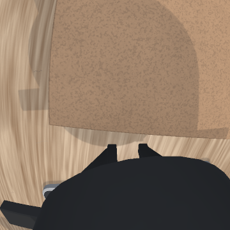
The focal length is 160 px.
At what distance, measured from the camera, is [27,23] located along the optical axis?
0.083 metres

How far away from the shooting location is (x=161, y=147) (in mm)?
122

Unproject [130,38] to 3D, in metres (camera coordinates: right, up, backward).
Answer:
(0.006, 0.030, -0.060)

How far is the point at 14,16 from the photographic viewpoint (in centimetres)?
8.0

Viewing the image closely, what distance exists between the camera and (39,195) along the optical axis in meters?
0.138

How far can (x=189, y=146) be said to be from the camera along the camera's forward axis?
0.405 ft

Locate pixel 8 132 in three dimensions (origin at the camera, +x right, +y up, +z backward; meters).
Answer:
(-0.085, -0.014, -0.111)

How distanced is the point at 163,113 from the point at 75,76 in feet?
0.139

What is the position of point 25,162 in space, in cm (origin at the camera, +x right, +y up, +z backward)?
(-7.7, -4.1, -12.2)

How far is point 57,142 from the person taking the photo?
0.380ft

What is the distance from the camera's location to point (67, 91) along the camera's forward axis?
67 mm

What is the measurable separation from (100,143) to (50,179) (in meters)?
0.060

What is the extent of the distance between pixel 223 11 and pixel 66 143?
0.419 feet

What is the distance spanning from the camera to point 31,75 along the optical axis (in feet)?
0.316

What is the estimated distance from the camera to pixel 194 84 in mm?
68

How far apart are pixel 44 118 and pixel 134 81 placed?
0.073 metres
